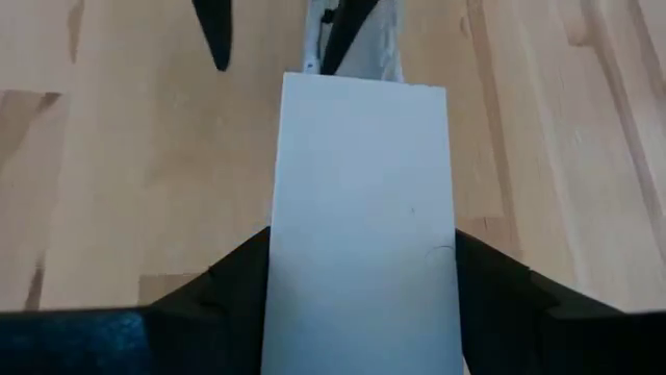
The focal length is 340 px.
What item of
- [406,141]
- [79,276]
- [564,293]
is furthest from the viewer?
[79,276]

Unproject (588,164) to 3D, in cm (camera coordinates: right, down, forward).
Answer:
(18.6, -1.7, 24.4)

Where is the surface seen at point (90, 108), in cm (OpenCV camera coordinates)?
(-13.7, -4.4, 18.8)

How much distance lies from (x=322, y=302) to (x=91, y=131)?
17.7 centimetres

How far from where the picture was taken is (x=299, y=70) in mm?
219

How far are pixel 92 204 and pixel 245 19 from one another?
0.475 feet

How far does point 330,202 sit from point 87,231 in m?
0.153

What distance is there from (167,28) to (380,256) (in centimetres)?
20.5

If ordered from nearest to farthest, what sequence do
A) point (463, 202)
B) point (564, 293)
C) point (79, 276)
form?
point (564, 293) < point (79, 276) < point (463, 202)

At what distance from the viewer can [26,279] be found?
16.3 centimetres

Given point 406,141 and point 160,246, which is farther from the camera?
point 160,246

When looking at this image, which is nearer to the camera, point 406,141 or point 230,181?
point 406,141

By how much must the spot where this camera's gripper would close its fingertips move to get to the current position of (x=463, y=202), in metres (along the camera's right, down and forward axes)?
(0.073, -0.009, 0.108)

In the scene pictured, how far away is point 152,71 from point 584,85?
1.022ft

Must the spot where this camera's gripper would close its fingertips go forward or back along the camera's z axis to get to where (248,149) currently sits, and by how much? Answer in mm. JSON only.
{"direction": "forward", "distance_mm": 90}

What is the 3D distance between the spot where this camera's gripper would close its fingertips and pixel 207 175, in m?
0.119

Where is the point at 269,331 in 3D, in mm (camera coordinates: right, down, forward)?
(-15, 34, 79)

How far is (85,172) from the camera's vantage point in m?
0.179

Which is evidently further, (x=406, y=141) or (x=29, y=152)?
(x=29, y=152)

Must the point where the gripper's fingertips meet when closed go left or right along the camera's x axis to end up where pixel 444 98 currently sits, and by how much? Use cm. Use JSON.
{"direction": "right", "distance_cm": 2.2}

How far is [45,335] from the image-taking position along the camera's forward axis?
0.113ft

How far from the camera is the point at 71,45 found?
19.5 cm

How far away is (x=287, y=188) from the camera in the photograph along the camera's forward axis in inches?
3.48

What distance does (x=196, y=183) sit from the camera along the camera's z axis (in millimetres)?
189

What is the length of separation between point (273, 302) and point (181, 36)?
0.194m

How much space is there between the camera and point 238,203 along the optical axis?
0.626 feet

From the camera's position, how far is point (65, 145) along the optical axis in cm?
18.1
